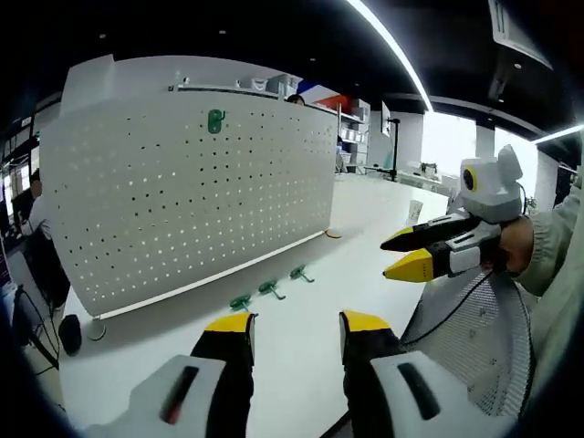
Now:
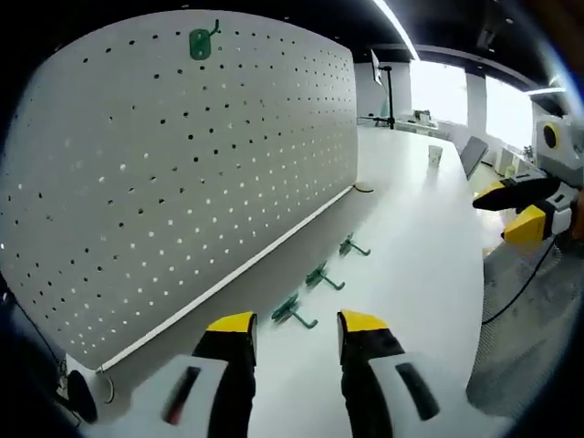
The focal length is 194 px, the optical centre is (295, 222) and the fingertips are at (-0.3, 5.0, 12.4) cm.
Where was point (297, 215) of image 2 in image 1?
[269, 247]
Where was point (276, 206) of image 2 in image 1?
[252, 237]
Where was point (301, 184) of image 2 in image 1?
[274, 225]
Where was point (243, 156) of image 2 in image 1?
[234, 199]
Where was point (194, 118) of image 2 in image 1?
[204, 172]
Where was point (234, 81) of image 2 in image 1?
[237, 149]
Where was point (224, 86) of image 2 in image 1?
[230, 152]
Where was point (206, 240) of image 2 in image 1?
[189, 252]
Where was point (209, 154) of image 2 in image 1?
[210, 196]
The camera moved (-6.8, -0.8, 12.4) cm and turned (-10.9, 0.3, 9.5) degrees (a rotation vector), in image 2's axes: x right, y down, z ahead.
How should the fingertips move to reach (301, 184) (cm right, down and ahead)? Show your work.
Match in image 1: (274, 225)
Lens distortion: small
Without the rotation = (274, 225) rotated by (10.9, -0.3, -9.5) degrees = (270, 192)
Disparity in x = 270 - 301 = -31 px
Pixels from centre = 270 - 295 = -25 px
Depth = (focal length · move right - pixels from centre · move ahead) / disparity = (194 · (-6.8) - (-25) · 12.4) / (-31) = (-1319.2 - (-310)) / (-31) = -1009.2 / (-31) = 32.6 cm
Right of the camera = (x - centre x) · depth / focal length = (301 - 295) · 32.6 / 194 = 1.0 cm
Down from the camera = (y - centre y) · depth / focal length = (184 - 222) · 32.6 / 194 = -6.4 cm
From the fingertips = (right, down, depth) - fingertips = (1.0, -6.4, 32.6) - (-0.3, 5.0, 12.4) = (1.3, -11.4, 20.2) cm
Between the fingers? no
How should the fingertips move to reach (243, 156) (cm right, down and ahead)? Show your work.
Match in image 1: (234, 199)
Lens distortion: small
Without the rotation = (234, 199) rotated by (10.9, -0.3, -9.5) degrees = (224, 171)
Disparity in x = 224 - 243 = -19 px
Pixels from centre = 224 - 295 = -71 px
Depth = (focal length · move right - pixels from centre · move ahead) / disparity = (194 · (-6.8) - (-71) · 12.4) / (-19) = (-1319.2 - (-880.4)) / (-19) = -438.8 / (-19) = 23.1 cm
Right of the camera ≈ -6.7 cm
Down from the camera ≈ -8.5 cm
From the fingertips = (right, down, depth) - fingertips = (-6.7, -8.5, 23.1) - (-0.3, 5.0, 12.4) = (-6.4, -13.5, 10.7) cm
Between the fingers? no
